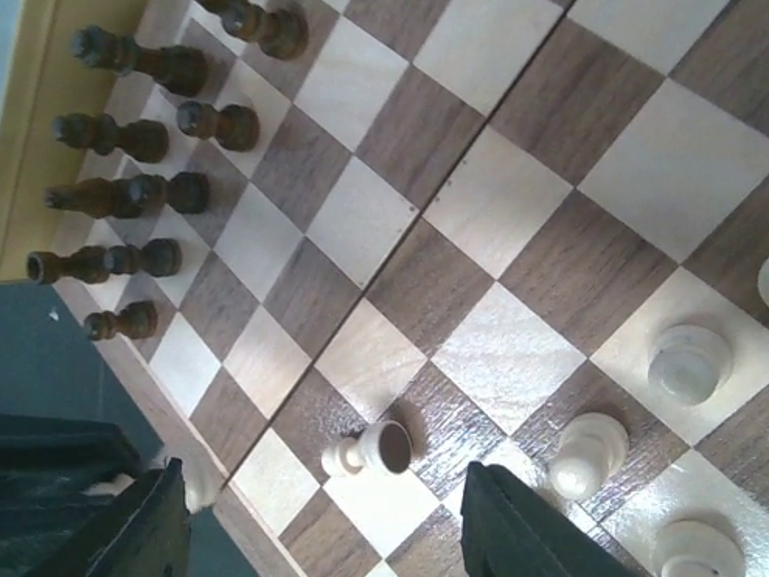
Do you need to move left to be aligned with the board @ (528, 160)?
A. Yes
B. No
B. No
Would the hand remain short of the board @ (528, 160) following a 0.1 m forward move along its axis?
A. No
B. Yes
A. No
